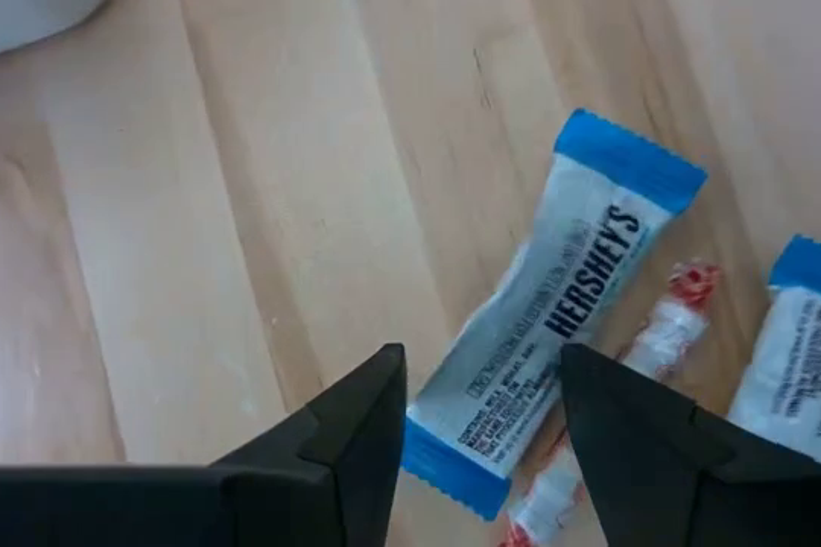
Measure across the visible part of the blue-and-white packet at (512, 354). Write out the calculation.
Real span: about 9.2 cm
Opposite edges: (434, 485), (643, 137)
Span in pixels = sqrt((643 - 434)^2 + (485 - 137)^2) = 406 px
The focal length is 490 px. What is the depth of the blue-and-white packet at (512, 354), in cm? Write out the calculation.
Depth = focal length * real span / span in pixels = 490 * 9.2 / 406 = 11.1 cm
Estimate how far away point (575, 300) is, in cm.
10.7
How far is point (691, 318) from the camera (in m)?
0.11
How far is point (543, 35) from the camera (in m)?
0.13
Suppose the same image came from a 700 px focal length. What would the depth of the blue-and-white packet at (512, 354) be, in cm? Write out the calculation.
Depth = focal length * real span / span in pixels = 700 * 9.2 / 406 = 15.9 cm
